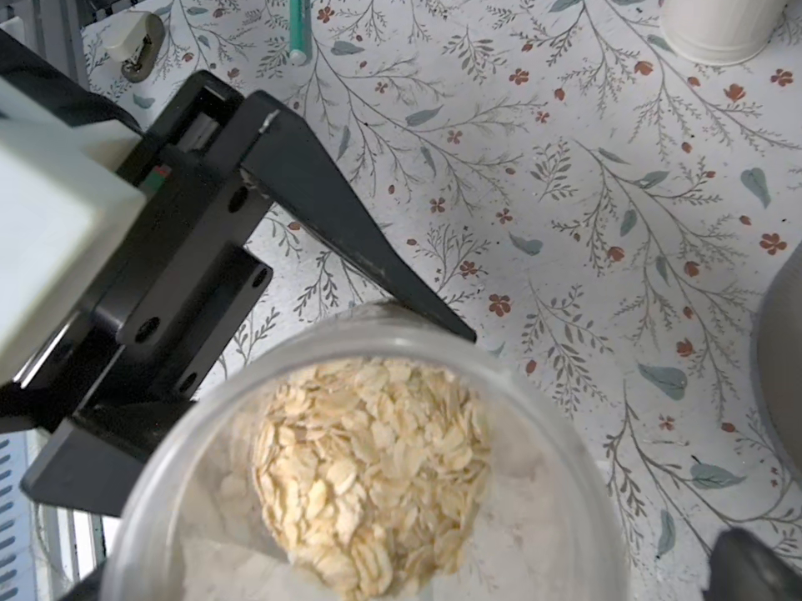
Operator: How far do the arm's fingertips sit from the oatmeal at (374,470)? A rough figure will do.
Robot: around 4 centimetres
